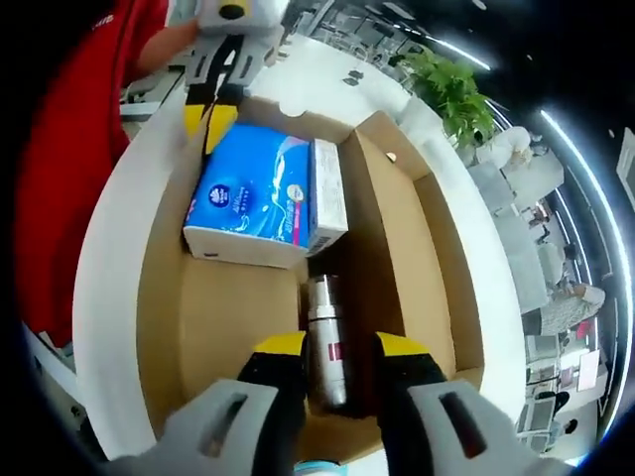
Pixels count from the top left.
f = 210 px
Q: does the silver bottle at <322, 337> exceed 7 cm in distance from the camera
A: yes
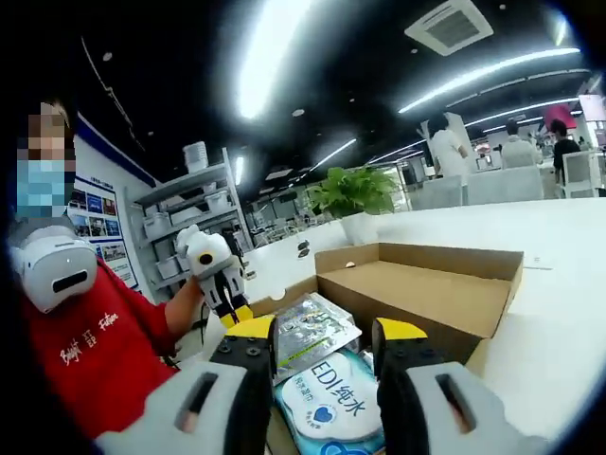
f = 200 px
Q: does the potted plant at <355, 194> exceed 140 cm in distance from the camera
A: no
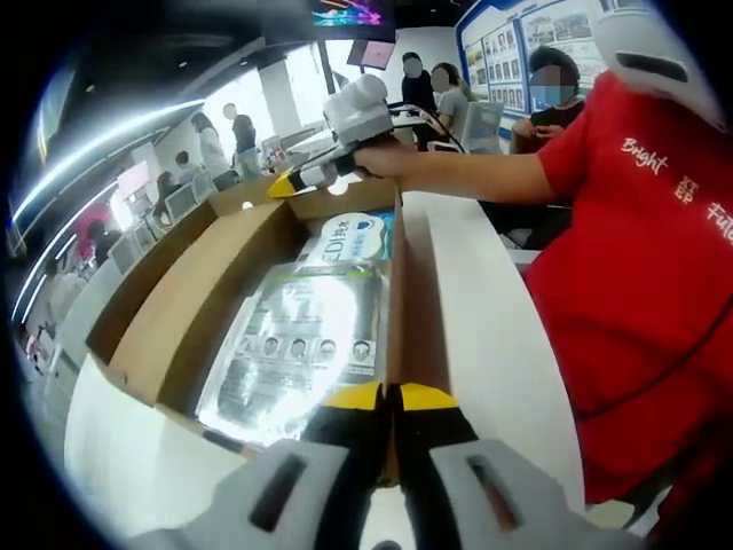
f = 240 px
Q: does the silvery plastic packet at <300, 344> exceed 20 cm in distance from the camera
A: no
